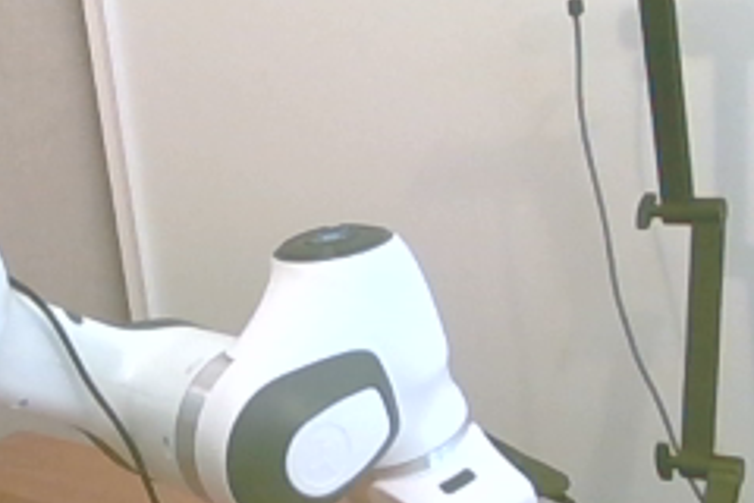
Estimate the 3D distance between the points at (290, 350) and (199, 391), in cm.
5.4
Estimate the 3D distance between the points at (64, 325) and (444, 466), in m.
0.229
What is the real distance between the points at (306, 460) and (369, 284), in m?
0.102
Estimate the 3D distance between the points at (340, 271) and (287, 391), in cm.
7.5
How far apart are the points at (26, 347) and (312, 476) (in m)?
0.166
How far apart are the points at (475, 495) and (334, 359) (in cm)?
11.8
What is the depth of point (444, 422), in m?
0.703
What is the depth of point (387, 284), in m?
0.670
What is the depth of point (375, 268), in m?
0.667
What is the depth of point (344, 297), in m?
0.661
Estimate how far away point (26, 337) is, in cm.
66.4
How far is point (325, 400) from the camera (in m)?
0.631
